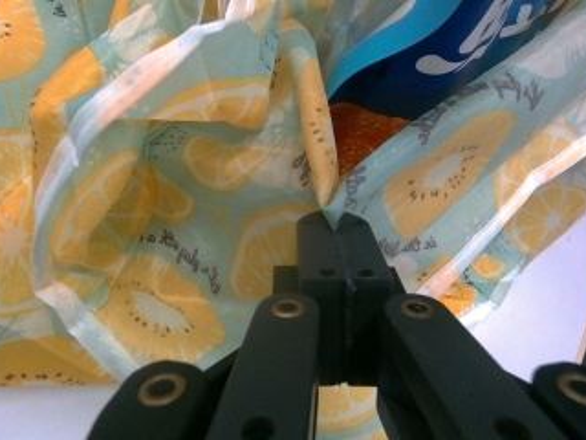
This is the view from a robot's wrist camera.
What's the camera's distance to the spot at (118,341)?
119 mm
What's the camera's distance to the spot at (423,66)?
117 mm
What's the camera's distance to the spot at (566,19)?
131 mm
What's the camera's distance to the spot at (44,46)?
160 mm
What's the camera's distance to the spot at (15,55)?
152 mm
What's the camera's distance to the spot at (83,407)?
152 mm
